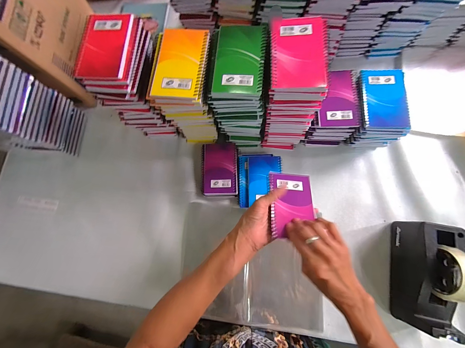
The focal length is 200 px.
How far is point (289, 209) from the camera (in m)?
0.361
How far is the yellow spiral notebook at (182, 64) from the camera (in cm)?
33.9
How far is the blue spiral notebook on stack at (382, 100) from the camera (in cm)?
40.9
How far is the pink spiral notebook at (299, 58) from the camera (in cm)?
31.6
